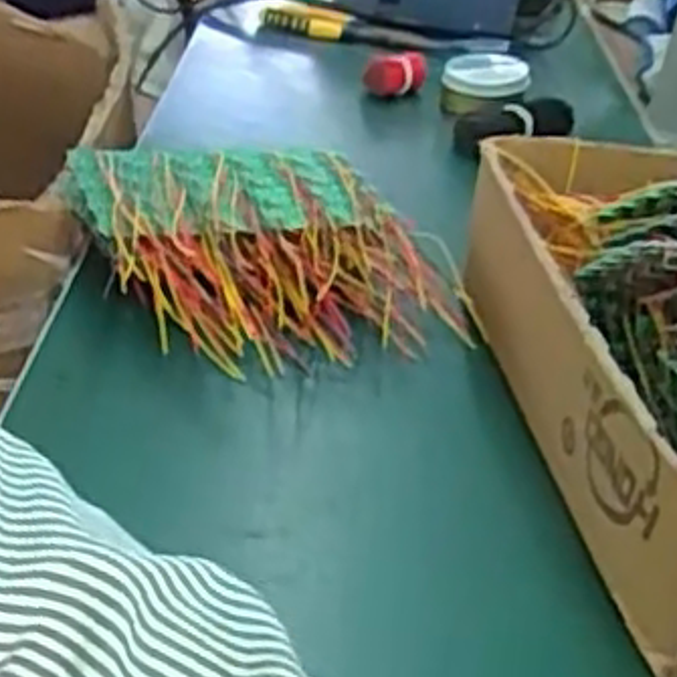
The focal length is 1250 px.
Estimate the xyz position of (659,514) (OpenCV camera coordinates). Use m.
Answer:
(0.118, 0.065, 0.473)

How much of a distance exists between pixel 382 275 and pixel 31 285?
7.78 inches

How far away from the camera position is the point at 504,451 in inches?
24.87

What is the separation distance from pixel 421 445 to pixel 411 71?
547 millimetres

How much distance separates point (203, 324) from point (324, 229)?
0.342 feet

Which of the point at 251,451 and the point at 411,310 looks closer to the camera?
the point at 251,451

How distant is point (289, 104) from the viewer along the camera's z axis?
110.4 centimetres

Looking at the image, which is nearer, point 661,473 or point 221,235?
point 661,473

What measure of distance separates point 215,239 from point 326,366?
3.81 inches

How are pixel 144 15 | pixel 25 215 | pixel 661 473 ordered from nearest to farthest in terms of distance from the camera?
1. pixel 661 473
2. pixel 25 215
3. pixel 144 15

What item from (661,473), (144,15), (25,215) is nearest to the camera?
(661,473)

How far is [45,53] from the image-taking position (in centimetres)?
113.7

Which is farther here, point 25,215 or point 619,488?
point 25,215

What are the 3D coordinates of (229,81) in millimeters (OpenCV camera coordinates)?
(-98, -228, 1130)

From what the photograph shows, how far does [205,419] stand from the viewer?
61.6 centimetres

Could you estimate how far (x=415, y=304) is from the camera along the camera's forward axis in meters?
0.694

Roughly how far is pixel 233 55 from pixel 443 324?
56.8 cm

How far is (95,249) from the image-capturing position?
2.411 feet

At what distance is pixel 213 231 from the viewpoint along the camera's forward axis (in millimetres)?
691

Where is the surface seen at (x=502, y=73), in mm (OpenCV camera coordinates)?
(133, -217, 1068)

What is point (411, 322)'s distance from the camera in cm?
68.9

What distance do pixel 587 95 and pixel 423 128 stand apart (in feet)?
0.696

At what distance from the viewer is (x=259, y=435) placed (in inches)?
24.12
